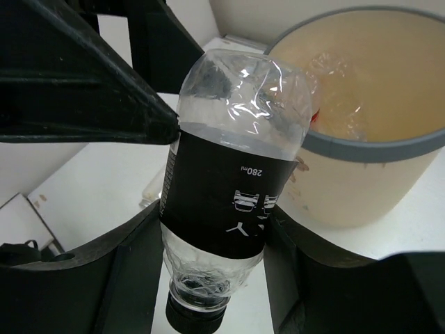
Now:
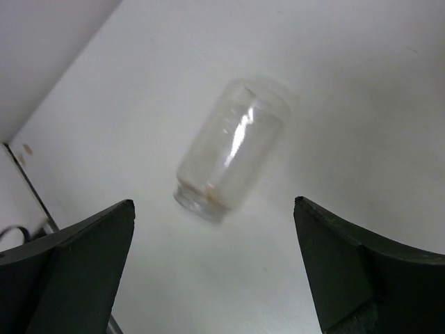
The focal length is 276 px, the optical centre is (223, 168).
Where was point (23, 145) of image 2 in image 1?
[40, 195]
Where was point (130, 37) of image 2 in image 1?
hidden
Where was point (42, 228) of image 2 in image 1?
[47, 246]
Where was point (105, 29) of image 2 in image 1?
hidden
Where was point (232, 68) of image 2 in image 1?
hidden
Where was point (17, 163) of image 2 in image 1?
[33, 206]
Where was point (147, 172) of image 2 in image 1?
[128, 206]
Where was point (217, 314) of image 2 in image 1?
[164, 278]
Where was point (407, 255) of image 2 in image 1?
on the gripper
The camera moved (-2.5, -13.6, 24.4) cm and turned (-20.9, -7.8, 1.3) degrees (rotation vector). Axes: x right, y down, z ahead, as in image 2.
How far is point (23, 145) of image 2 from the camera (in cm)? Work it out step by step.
In image 1: (40, 195)
Lens distortion: small
Without the rotation = (40, 195) rotated by (20.9, 7.8, -1.3) degrees = (85, 98)
Disparity in x = 85 - 23 = 62 px
Pixels from centre = 85 - 223 = -138 px
Depth = (focal length · move right - pixels from centre · move ahead) / disparity = (276 · (-2.5) - (-138) · 24.4) / 62 = (-690 - (-3367.2)) / 62 = 2677.2 / 62 = 43.2 cm
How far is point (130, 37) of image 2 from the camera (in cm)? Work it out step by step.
In image 1: hidden, so can't triangulate
Depth ≈ 40.5 cm
